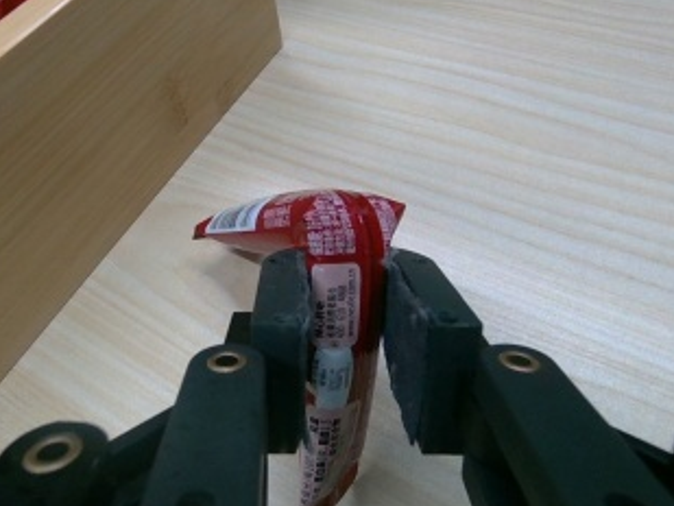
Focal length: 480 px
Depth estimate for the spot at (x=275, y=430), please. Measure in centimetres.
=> 7.4
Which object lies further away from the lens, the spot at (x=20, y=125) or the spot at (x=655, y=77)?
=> spot at (x=655, y=77)
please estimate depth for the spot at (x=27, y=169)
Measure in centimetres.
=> 12.5
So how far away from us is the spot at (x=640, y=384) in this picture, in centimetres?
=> 13.3
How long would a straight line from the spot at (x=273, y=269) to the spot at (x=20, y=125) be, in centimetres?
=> 8.8
